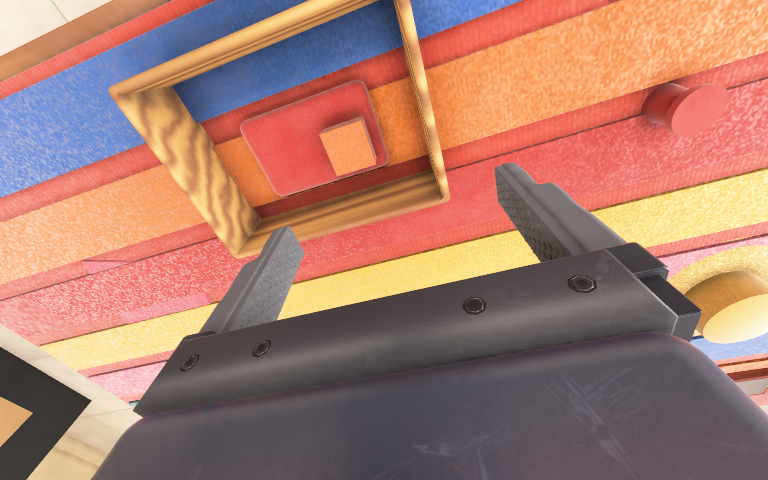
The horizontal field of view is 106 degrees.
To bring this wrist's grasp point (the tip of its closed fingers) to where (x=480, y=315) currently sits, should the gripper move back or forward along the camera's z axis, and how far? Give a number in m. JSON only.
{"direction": "back", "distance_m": 0.098}

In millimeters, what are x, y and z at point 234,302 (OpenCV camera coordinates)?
(-58, 24, 112)

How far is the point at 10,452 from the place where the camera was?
200.0 centimetres

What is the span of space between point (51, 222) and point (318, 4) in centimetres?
70.4

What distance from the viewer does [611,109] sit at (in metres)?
0.468

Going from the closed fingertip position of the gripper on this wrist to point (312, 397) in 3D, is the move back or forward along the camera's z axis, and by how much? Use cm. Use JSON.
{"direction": "back", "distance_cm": 10.2}

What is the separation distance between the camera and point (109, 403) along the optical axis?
251.5 cm

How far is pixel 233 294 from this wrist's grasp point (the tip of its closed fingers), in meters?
0.083

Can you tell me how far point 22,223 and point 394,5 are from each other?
2.722ft

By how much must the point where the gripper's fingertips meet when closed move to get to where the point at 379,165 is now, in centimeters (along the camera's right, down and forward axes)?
(-1.1, -11.4, 34.2)

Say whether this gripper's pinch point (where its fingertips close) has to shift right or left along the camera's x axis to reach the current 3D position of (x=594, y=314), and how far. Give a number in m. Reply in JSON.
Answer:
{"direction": "right", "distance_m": 0.033}

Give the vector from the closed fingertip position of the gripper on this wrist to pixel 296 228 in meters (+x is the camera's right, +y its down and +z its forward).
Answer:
(-0.156, -0.006, 0.348)

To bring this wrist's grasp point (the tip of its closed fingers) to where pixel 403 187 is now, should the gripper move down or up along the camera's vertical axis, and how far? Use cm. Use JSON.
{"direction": "up", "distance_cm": 7.7}

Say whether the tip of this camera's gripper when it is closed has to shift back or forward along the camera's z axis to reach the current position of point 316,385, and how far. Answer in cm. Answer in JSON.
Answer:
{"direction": "back", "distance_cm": 9.7}

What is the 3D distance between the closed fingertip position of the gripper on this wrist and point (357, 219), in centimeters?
30.7

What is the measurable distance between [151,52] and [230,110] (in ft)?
0.398

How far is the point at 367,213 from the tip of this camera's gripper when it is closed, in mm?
312

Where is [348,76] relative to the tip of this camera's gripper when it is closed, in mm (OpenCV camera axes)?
(-58, -238, 290)

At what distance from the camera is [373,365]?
0.056 m

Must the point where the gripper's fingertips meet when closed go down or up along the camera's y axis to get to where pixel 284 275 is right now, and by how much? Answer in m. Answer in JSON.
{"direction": "down", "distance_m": 0.032}
